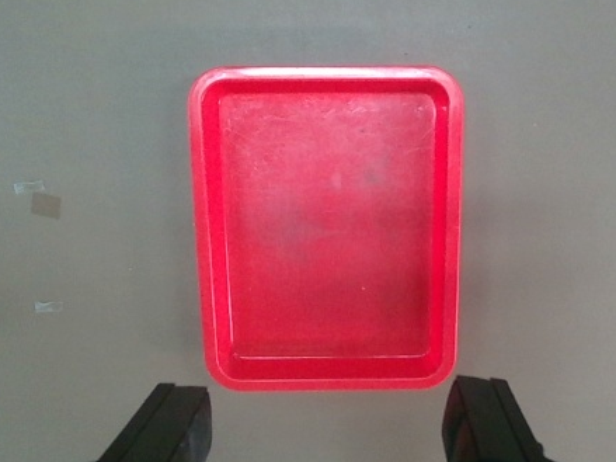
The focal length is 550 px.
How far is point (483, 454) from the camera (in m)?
0.150
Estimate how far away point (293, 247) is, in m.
0.575
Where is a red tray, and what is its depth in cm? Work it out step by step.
Position in the image: (327, 167)
Opposite edges: (325, 68), (325, 388)
Apparent size = 388 - 68 = 320 px
Physical size ≈ 32.7 cm
Distance = focal length * physical size / apparent size = 550 * 32.7 / 320 = 56.2 cm
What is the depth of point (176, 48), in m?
0.535
